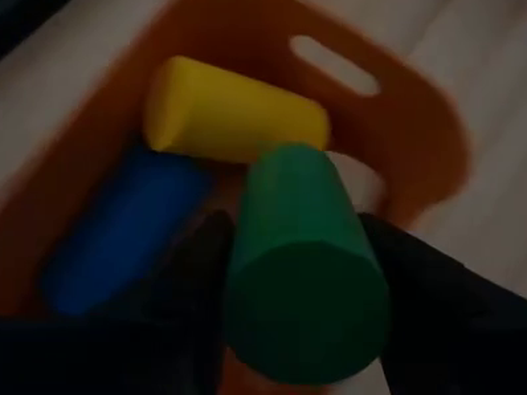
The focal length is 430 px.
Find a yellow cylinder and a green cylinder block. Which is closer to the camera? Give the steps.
Yellow cylinder: pixel (231, 117), depth: about 12.6 cm
Green cylinder block: pixel (303, 269), depth: about 6.8 cm
Comparison: 6.8 < 12.6
Answer: green cylinder block
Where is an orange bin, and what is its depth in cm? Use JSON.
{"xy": [416, 130], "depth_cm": 13.6}
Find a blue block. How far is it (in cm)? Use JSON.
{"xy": [118, 229], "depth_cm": 12.9}
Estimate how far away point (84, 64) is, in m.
0.175
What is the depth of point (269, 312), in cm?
7.0
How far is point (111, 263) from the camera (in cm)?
12.7
